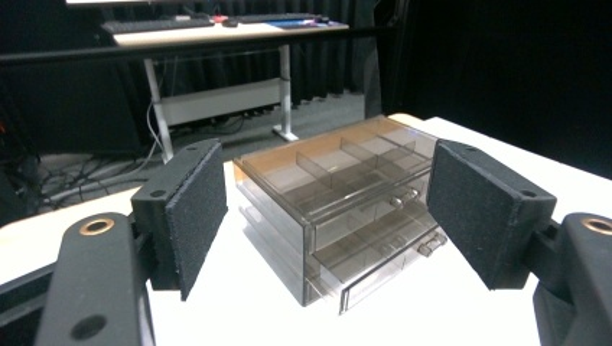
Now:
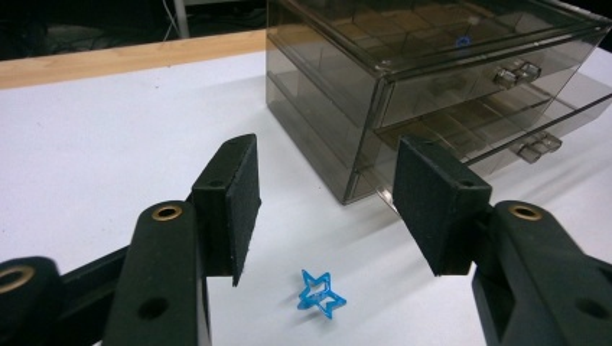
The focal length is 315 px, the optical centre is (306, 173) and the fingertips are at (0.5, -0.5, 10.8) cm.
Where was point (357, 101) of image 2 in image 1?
[295, 234]
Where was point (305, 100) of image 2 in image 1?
[264, 226]
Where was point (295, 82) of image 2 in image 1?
[256, 216]
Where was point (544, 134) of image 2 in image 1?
[435, 233]
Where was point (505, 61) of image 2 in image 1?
[396, 190]
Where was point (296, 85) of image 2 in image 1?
[258, 215]
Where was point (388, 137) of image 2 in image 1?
[324, 256]
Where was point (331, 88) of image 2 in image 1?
[278, 222]
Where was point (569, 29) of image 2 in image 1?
[430, 163]
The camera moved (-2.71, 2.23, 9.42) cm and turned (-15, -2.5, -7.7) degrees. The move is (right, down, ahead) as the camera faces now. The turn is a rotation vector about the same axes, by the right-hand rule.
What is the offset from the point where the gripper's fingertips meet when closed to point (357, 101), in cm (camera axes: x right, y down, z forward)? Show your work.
Same point in image 1: (295, 234)
Lens distortion: small
Corrected for the turn = (295, 234) rotated by (15, 2.5, 7.7) degrees = (306, 150)
Shift in x = 306 - 357 = -51 px
Pixels from centre = 306 - 306 = 0 px
Depth = (focal length × move right - pixels from centre × move ahead) / shift = (315 × (-2.71) - 0 × 9.42) / (-51) = (-853.65 - 0) / (-51) = -853.65 / (-51) = 16.7 cm
Right of the camera = (x - centre x) × depth / focal length = (357 - 306) × 16.7 / 315 = 2.7 cm
Down from the camera = (y - centre y) × depth / focal length = (101 - 173) × 16.7 / 315 = -3.8 cm
From the fingertips = (right, down, depth) - fingertips = (2.7, -3.8, 16.7) - (0.5, -0.5, 10.8) = (2.2, -3.3, 5.9) cm
Between the fingers? no
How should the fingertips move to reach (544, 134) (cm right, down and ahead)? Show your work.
Same point in image 1: (435, 233)
Lens distortion: small
Corrected for the turn = (435, 233) rotated by (15, 2.5, 7.7) degrees = (445, 168)
Shift in x = 445 - 544 = -99 px
Pixels from centre = 445 - 306 = 139 px
Depth = (focal length × move right - pixels from centre × move ahead) / shift = (315 × (-2.71) - 139 × 9.42) / (-99) = (-853.65 - 1309.38) / (-99) = -2163.03 / (-99) = 21.8 cm
Right of the camera ≈ 16.7 cm
Down from the camera ≈ -2.7 cm
From the fingertips = (right, down, depth) - fingertips = (16.7, -2.7, 21.8) - (0.5, -0.5, 10.8) = (16.2, -2.2, 11.0) cm
Between the fingers? no
